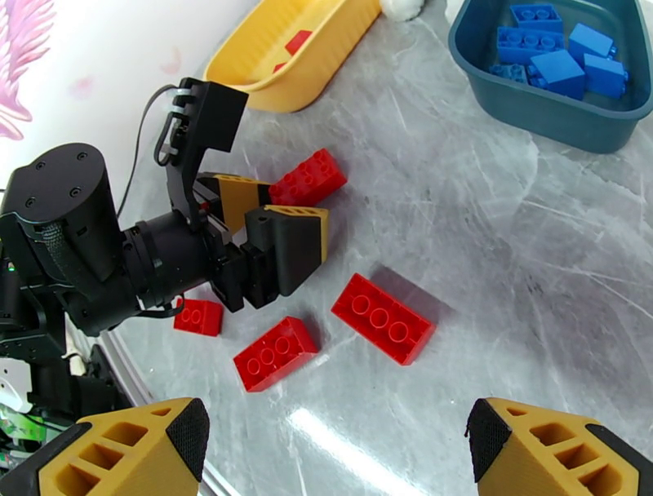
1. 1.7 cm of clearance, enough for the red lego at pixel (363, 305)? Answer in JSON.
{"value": false}
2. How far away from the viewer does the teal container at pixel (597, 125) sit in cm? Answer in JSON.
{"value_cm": 15.3}
